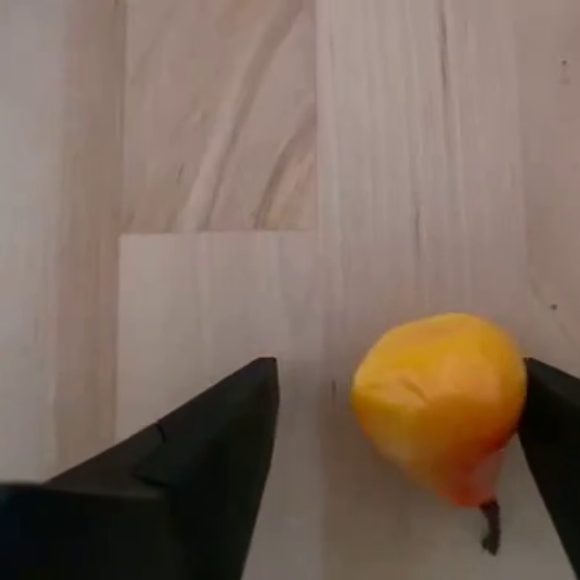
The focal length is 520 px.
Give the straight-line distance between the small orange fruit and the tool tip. 27 mm
